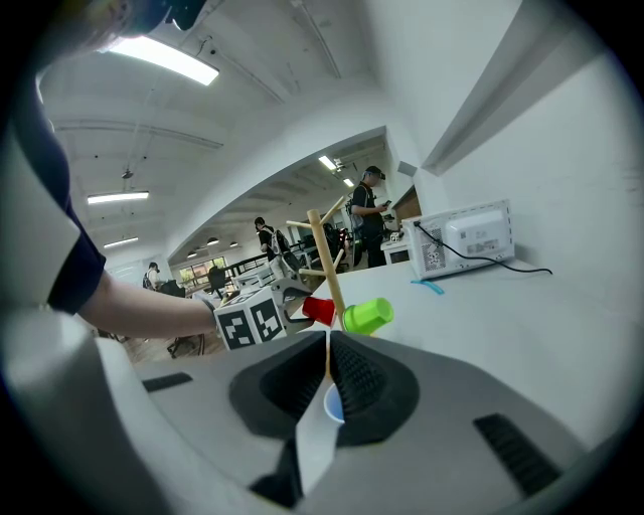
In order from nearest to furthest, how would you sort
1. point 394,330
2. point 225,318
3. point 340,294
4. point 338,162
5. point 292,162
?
point 225,318 < point 340,294 < point 394,330 < point 292,162 < point 338,162

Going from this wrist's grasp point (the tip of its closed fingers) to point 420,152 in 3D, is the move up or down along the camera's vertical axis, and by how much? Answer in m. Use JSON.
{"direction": "up", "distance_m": 1.072}

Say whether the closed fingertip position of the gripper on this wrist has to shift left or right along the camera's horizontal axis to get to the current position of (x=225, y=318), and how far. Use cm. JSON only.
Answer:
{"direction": "left", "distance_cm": 12.2}

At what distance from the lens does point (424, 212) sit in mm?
1642

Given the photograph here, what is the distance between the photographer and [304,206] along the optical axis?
5.348 meters

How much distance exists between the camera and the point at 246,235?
4741mm

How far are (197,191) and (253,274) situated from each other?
244.2 cm

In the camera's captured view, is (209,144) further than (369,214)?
Yes

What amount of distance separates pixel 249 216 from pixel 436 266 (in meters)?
5.347

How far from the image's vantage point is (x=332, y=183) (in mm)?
5229

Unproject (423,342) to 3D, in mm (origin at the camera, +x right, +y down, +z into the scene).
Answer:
(218, 202, 283)

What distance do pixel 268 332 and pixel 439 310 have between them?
0.444 m

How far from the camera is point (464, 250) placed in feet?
1.419

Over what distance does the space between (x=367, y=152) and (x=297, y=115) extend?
2.385 m

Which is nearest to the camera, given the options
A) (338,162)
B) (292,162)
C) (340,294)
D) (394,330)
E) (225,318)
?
(225,318)

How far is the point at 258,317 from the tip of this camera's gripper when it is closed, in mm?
105

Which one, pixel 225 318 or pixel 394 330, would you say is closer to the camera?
pixel 225 318

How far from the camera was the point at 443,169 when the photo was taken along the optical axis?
1118 mm

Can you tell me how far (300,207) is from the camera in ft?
17.534

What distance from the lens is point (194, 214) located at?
2927 mm

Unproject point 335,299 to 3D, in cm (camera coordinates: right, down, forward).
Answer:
(1.6, 9.0, 29.4)

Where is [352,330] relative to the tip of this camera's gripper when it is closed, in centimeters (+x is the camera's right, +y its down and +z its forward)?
(5.4, 8.9, 15.6)

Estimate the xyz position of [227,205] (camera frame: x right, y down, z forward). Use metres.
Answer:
(-1.918, -0.934, 2.541)

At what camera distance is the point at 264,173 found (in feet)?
6.944

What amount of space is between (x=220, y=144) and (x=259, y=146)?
1056 mm

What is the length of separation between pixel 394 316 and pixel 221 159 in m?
3.585

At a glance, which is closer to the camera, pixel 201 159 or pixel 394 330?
pixel 394 330
